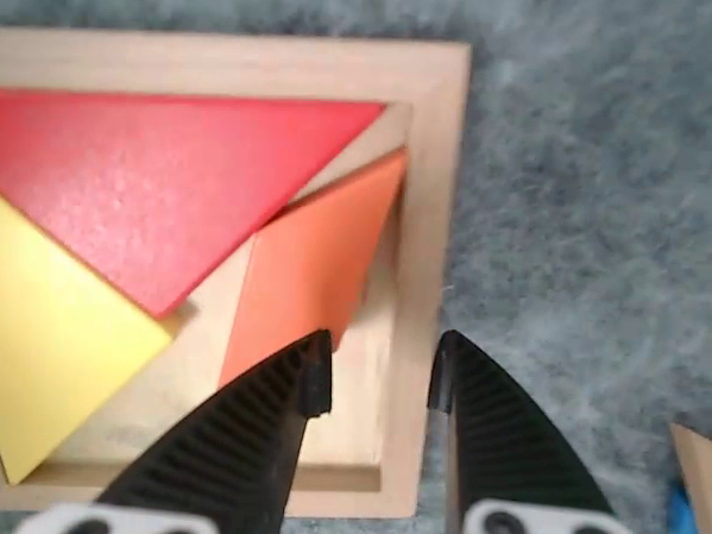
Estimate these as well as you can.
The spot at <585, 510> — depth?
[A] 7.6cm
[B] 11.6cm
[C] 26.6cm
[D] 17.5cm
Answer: [A]
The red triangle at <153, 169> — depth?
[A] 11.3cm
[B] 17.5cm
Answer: [A]
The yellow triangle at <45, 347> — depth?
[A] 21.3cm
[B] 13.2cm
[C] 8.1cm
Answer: [B]
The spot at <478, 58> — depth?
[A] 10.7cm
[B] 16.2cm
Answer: [A]
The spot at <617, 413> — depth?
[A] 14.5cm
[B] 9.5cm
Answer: [A]
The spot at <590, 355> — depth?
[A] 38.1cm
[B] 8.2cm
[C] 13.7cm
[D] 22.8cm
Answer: [C]
